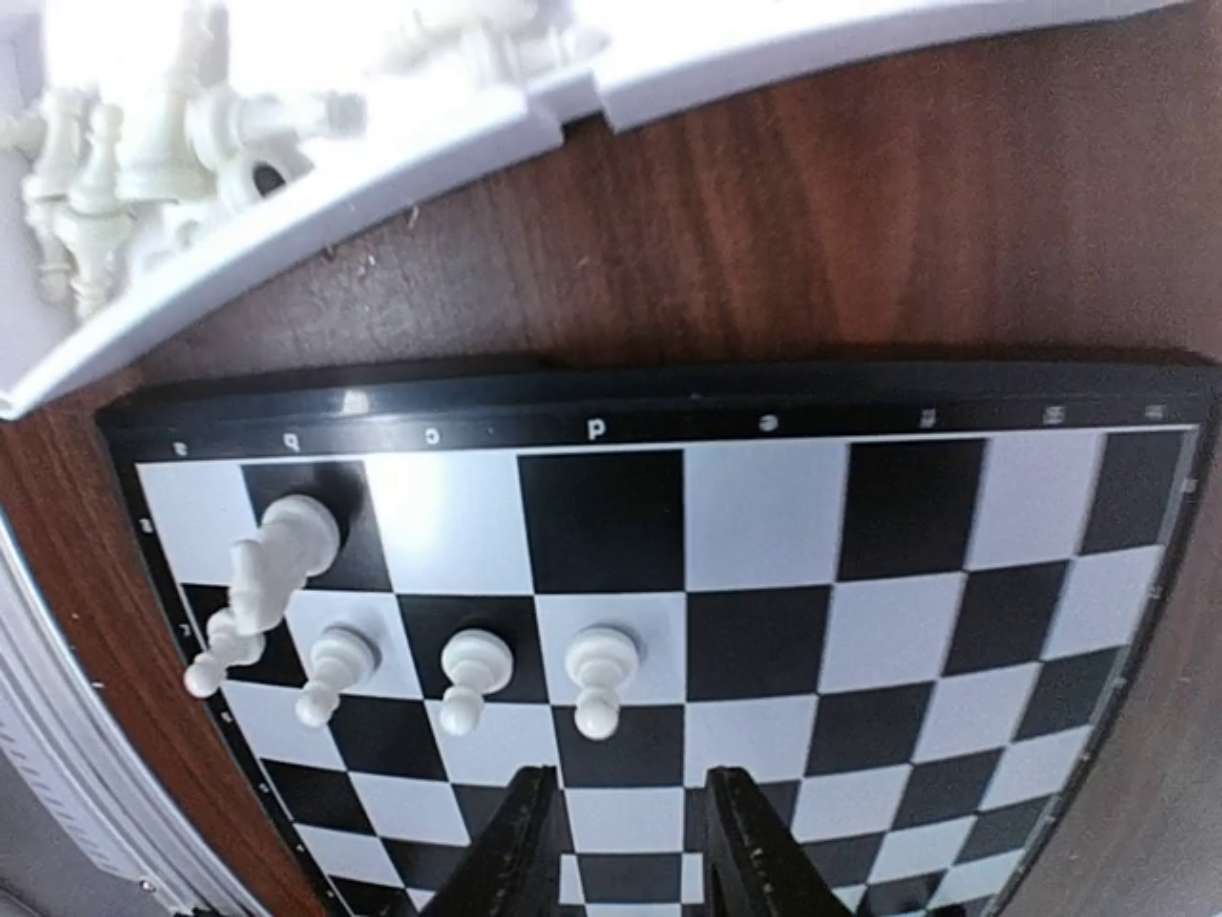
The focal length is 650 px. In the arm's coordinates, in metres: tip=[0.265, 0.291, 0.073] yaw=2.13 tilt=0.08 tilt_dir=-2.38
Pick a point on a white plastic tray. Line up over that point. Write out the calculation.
White plastic tray: pixel (680, 56)
Where the gripper would land: (632, 646)
Error right in the picture ≈ 0.009 m
Error up in the picture ≈ 0.107 m
Picture right, in the arm's axes = (cos(yaw), sin(yaw)) = (cos(2.13), sin(2.13)) = (-0.531, 0.848)
Picture up, in the arm's axes = (-sin(yaw), cos(yaw)) = (-0.848, -0.531)
Move = error right * picture right + error up * picture up = 0.009 * (-0.531, 0.848) + 0.107 * (-0.848, -0.531) = (-0.096, -0.049) m
Target = tip + move = (0.265, 0.291) + (-0.096, -0.049) = (0.169, 0.242) m
Length of the move = sqrt((-0.096)^2 + (-0.049)^2) = 0.108 m
Already lined up (within 0.02 m)? 0.108 >= 0.02, so no
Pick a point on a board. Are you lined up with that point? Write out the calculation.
Board: pixel (884, 577)
Where the gripper would land: (632, 646)
Error right in the picture ≈ 0.054 m
Error up in the picture ≈ 0.013 m
Picture right, in the arm's axes = (cos(yaw), sin(yaw)) = (cos(2.13), sin(2.13)) = (-0.531, 0.848)
Picture up, in the arm's axes = (-sin(yaw), cos(yaw)) = (-0.848, -0.531)
Move = error right * picture right + error up * picture up = 0.054 * (-0.531, 0.848) + 0.013 * (-0.848, -0.531) = (-0.040, 0.039) m
Target = tip + move = (0.265, 0.291) + (-0.040, 0.039) = (0.225, 0.330) m
Length of the move = sqrt((-0.040)^2 + 0.039^2) = 0.056 m
Lined up (within 0.02 m)? 0.056 >= 0.02, so no
